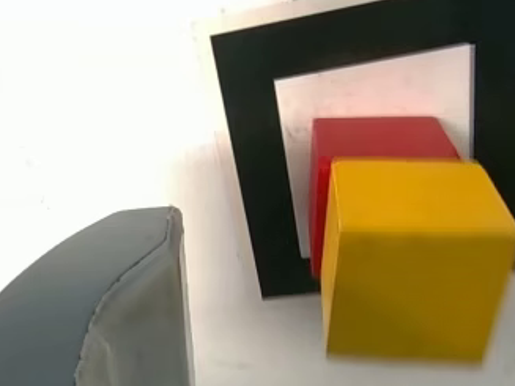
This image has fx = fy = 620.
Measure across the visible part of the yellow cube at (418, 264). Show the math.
Real span ≈ 5.4 cm
Edges: (413, 360), (425, 159)
Span in pixels = √((425 - 413)² + (360 - 159)²) = 201 px
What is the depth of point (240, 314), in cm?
26.0
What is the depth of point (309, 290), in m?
0.248
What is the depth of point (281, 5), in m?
0.191
